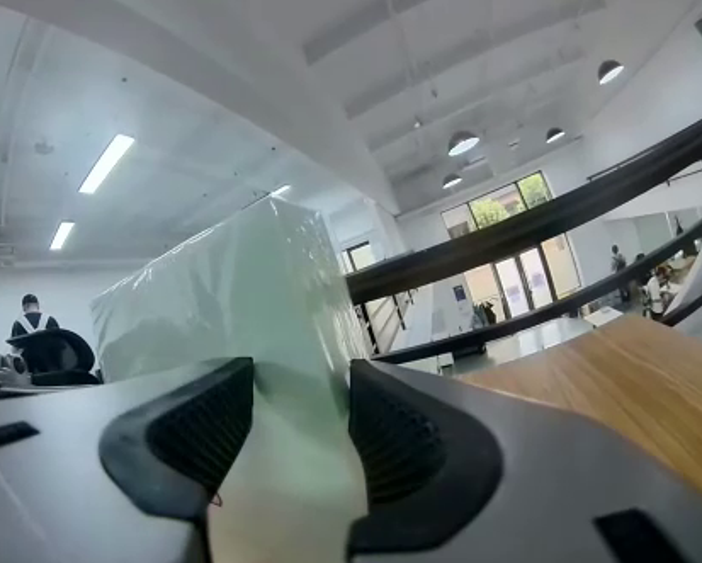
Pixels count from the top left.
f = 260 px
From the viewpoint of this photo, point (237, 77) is 1.0 m away.
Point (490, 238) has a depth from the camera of 0.6 m.
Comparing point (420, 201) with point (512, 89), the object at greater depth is point (420, 201).
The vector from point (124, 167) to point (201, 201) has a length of 2.3 m.
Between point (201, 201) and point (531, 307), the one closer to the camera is point (201, 201).
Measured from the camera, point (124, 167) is 2.9 m away.
